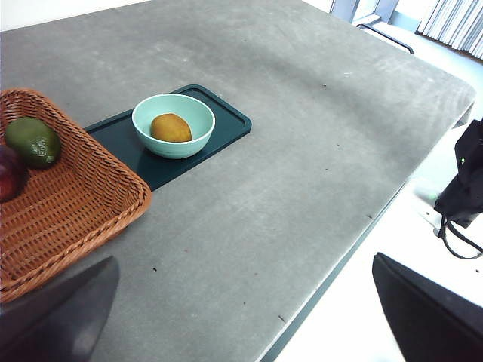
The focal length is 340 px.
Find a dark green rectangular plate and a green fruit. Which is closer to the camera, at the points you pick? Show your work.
Dark green rectangular plate: pixel (113, 132), depth ≈ 55.6 cm
Green fruit: pixel (29, 136), depth ≈ 43.5 cm
Compare the depths: 43.5 < 55.6
Closer: green fruit
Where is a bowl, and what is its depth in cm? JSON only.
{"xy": [192, 109], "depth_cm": 56.1}
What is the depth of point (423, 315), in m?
0.091
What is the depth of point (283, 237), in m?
0.468
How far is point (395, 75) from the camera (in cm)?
85.5
